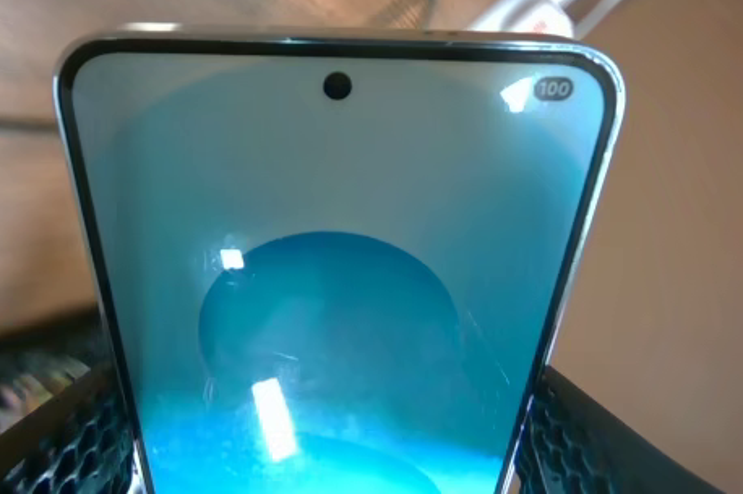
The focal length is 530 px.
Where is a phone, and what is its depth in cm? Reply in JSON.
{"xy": [336, 178], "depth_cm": 7.2}
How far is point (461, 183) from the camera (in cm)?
7.2
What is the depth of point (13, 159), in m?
0.233
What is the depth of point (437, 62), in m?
0.065
